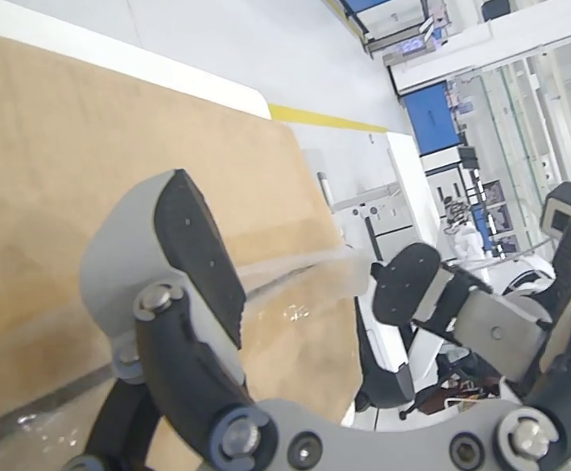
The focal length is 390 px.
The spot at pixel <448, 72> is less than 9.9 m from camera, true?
yes

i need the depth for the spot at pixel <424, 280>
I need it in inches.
9.9 in

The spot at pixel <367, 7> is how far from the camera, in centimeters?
478.6 cm

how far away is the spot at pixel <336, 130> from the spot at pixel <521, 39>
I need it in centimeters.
513.7 cm

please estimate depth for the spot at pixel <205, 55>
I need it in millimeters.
1788 mm

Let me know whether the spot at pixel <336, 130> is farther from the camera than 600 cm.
no

